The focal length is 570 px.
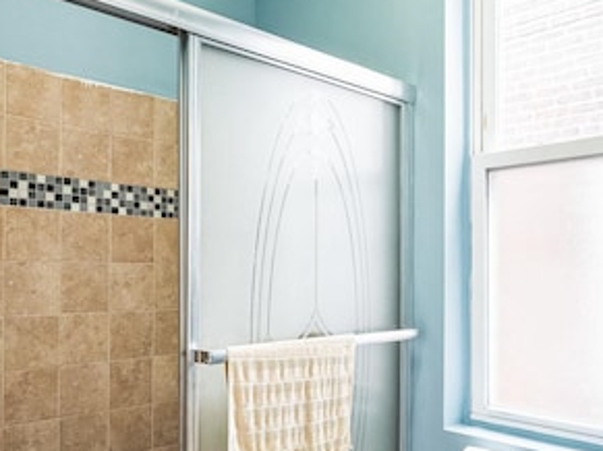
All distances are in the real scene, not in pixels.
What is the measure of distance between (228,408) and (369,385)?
1.80 feet

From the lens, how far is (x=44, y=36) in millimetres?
1967

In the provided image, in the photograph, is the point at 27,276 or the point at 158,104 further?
the point at 158,104

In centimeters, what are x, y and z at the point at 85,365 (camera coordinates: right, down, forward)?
(-76, 50, 200)

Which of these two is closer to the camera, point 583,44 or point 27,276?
point 583,44

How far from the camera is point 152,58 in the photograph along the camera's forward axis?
7.31 feet

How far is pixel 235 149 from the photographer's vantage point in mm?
1313

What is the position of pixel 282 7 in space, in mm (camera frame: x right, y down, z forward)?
(-72, -864, 2332)

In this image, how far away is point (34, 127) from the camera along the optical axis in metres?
1.96

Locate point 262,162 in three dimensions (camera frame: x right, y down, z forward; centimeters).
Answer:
(-9, -15, 137)

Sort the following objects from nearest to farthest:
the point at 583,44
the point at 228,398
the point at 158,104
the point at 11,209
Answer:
the point at 228,398 < the point at 583,44 < the point at 11,209 < the point at 158,104

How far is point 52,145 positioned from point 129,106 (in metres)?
0.32

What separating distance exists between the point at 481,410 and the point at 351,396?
0.44 meters

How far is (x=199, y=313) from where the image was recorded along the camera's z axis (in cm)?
121

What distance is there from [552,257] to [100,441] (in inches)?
64.6

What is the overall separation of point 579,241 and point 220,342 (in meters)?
0.98

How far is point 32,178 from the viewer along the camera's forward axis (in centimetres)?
194

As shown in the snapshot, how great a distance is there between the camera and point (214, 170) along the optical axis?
1.27 m

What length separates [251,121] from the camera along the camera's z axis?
1354 millimetres

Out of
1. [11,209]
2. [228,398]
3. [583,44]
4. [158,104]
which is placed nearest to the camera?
[228,398]

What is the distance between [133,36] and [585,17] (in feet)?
5.02

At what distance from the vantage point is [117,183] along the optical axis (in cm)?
214

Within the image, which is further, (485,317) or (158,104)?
(158,104)
